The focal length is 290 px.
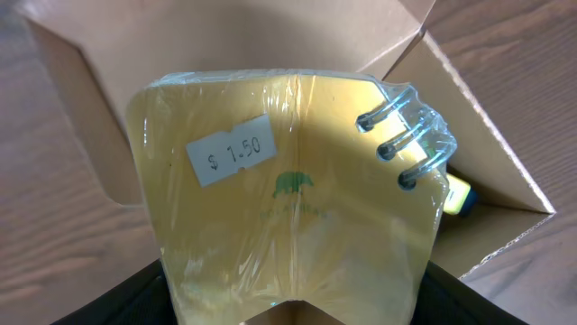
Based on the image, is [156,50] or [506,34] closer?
[156,50]

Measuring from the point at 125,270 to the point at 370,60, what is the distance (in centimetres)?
27.9

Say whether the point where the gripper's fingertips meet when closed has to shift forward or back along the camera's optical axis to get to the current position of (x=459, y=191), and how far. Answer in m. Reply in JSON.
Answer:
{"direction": "forward", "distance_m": 0.106}

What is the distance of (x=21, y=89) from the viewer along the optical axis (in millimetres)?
285

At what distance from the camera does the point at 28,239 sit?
0.279 metres

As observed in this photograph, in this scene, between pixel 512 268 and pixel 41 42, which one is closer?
pixel 41 42

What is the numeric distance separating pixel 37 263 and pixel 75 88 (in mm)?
207

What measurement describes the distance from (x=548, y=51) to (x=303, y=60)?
25.3cm

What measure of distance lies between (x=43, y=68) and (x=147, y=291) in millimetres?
325

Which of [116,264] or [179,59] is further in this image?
[116,264]

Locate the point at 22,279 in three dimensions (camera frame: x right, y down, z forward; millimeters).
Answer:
(-256, 111, 277)

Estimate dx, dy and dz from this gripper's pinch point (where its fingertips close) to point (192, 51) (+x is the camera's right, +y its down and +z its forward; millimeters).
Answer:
(-62, -105, 92)

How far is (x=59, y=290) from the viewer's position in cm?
27.6

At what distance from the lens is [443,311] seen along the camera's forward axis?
67mm

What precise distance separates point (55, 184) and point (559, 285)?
47.9 centimetres

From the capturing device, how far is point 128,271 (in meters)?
0.274

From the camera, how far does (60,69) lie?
0.574ft

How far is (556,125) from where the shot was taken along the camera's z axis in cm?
26.7

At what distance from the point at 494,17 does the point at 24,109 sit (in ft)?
1.509

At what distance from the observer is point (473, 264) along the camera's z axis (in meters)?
0.171

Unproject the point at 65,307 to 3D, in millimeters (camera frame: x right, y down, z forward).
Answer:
(-214, 137, 275)

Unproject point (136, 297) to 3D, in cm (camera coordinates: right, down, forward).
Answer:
(-3.5, 3.0, 6.6)

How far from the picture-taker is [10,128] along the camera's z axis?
28.4cm

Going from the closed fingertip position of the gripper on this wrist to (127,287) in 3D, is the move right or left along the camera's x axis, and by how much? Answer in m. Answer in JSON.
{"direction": "left", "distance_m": 0.037}

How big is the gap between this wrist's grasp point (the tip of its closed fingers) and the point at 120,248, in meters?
0.246
